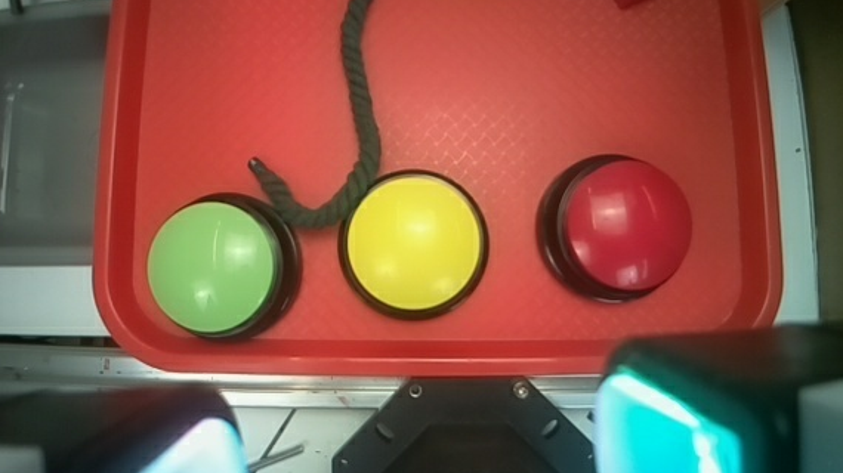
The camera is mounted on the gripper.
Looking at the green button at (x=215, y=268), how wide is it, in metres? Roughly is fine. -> around 0.07 m
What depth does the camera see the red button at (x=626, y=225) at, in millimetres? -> around 253 mm
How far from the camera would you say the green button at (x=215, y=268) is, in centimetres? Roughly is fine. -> around 24 cm
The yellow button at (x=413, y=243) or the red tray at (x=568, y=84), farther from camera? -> the red tray
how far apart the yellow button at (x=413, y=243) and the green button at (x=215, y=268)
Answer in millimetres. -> around 100 mm
